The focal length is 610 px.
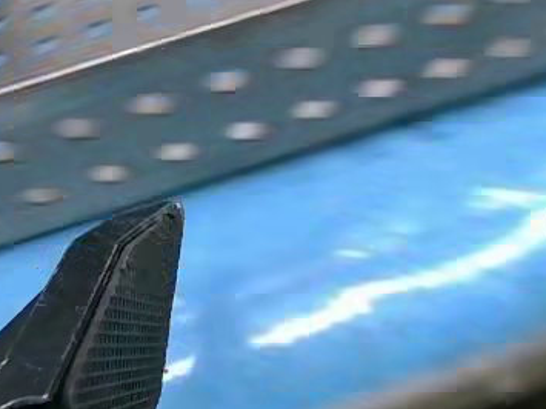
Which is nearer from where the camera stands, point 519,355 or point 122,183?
point 519,355

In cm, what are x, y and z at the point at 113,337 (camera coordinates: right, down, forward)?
(-1.8, 1.5, 7.1)

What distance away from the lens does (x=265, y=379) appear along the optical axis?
125 millimetres

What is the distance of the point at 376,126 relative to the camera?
144 mm

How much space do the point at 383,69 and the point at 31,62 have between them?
0.107 metres

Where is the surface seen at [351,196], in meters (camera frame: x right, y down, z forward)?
(0.018, -0.002, 0.140)

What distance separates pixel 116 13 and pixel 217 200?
0.253 ft

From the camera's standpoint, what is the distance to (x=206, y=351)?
0.130 meters

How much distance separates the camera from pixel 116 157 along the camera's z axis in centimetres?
13.5

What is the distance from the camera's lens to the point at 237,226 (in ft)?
0.466

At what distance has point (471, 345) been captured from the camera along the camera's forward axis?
12.1cm

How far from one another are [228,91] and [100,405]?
7.5cm

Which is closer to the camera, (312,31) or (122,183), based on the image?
(312,31)

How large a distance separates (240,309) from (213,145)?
37mm

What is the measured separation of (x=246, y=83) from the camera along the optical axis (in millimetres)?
126

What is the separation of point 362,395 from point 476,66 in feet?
0.248

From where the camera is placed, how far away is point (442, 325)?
0.407 ft

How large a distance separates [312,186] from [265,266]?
2.2 centimetres

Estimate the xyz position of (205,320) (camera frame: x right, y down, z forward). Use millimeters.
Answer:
(-14, 25, 133)

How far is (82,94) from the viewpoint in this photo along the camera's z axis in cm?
11.9
